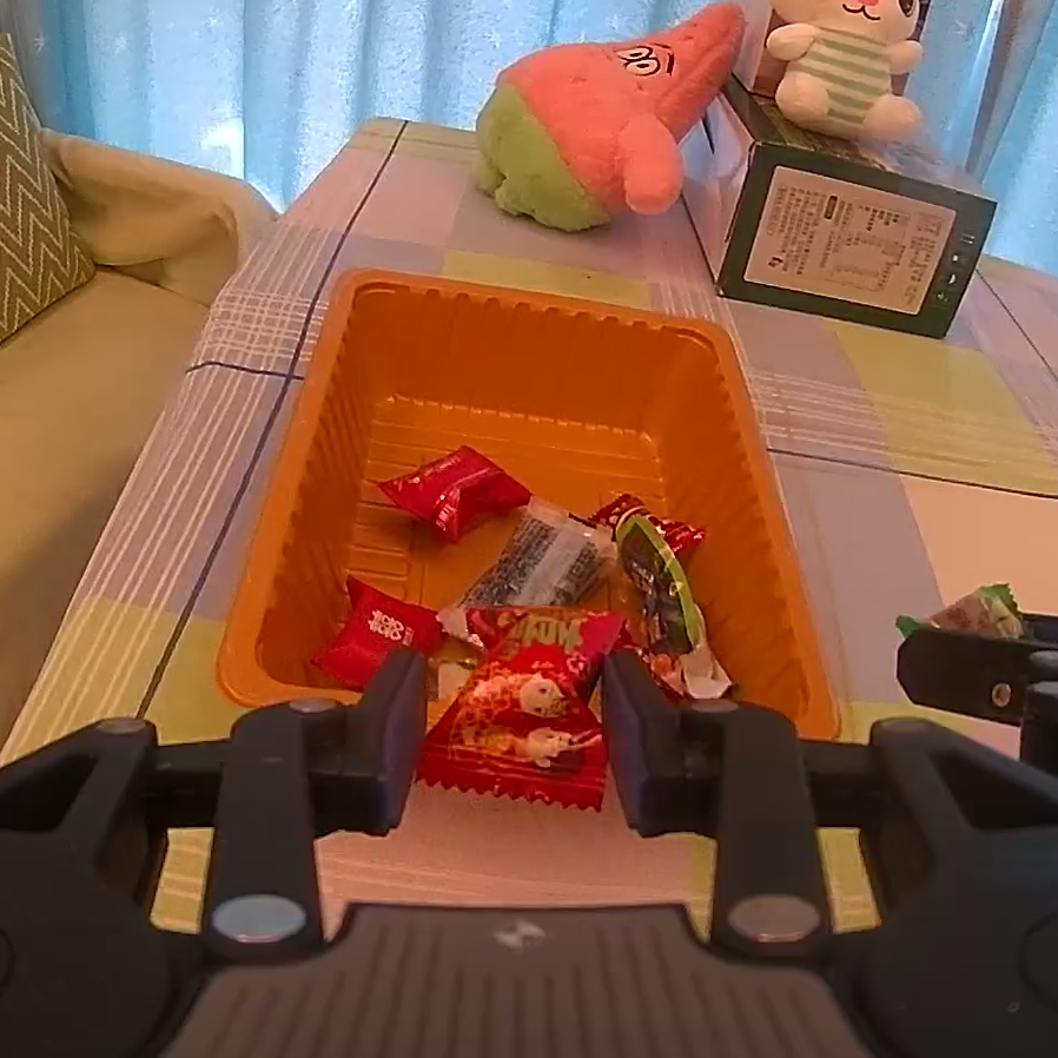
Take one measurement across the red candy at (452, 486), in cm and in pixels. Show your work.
Physical span ≈ 3.5 cm
Edge pixels: (437, 458), (473, 524)
Apparent span = √((473 − 437)² + (524 − 458)²) = 75 px
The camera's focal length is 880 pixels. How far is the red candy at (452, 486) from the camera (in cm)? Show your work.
Distance = focal length × physical span / apparent span = 880 × 3.5 / 75 = 41.1 cm
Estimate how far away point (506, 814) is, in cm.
31.5
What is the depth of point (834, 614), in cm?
42.2
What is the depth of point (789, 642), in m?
0.323
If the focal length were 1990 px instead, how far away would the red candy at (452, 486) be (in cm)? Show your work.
Distance = focal length × physical span / apparent span = 1990 × 3.5 / 75 = 92.9 cm
